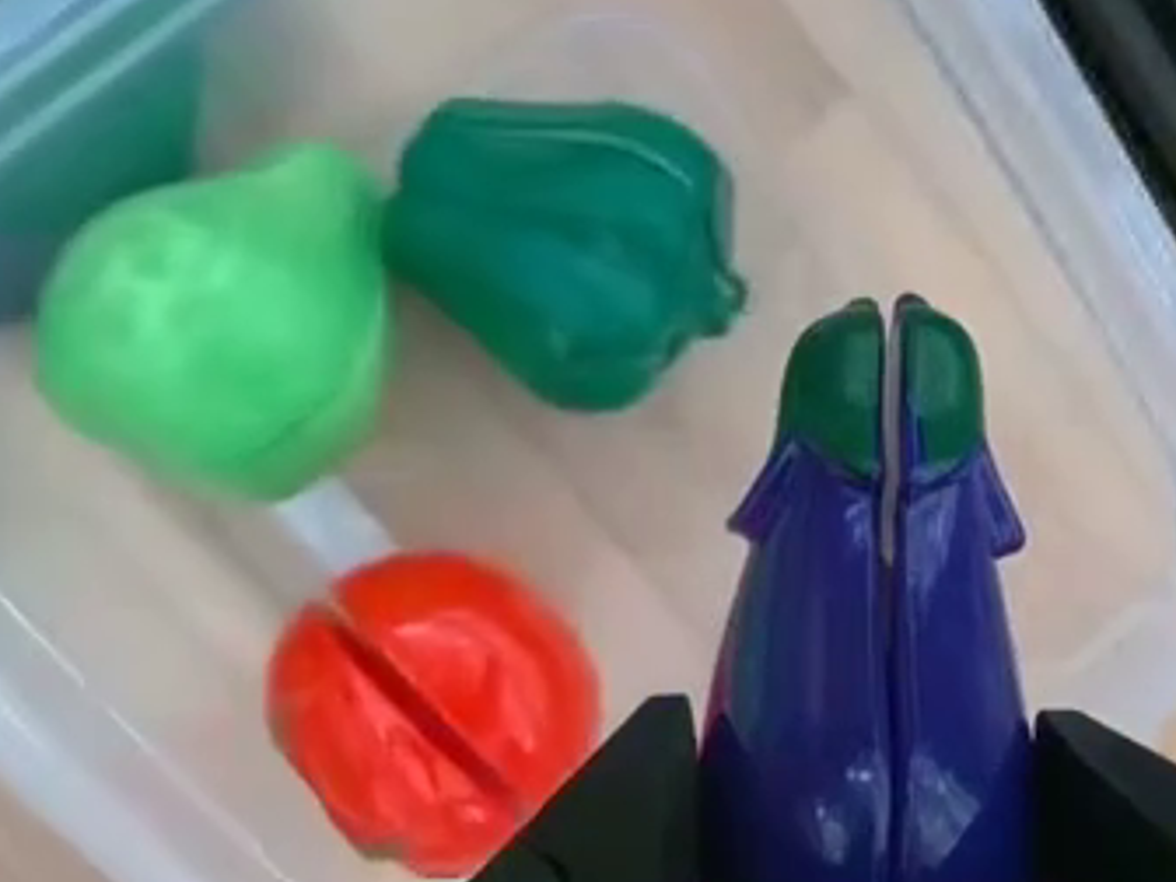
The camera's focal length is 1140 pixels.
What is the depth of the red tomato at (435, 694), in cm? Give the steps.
Physical span ≈ 4.4 cm
Edge pixels: (327, 802), (533, 597)
Apparent span = sqrt((533 - 327)^2 + (802 - 597)^2) = 291 px
Depth = focal length * physical span / apparent span = 1140 * 4.4 / 291 = 17.2 cm
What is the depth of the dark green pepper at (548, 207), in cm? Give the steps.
Physical span ≈ 5.3 cm
Edge pixels: (434, 110), (698, 335)
Apparent span = sqrt((698 - 434)^2 + (335 - 110)^2) = 347 px
Depth = focal length * physical span / apparent span = 1140 * 5.3 / 347 = 17.4 cm
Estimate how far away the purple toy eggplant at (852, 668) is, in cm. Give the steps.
Physical span ≈ 2.7 cm
Edge pixels: (715, 675), (1012, 661)
Apparent span = sqrt((1012 - 715)^2 + (675 - 661)^2) = 297 px
Depth = focal length * physical span / apparent span = 1140 * 2.7 / 297 = 10.4 cm
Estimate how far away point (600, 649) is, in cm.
22.9
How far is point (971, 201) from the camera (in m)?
0.229
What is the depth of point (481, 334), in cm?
18.4
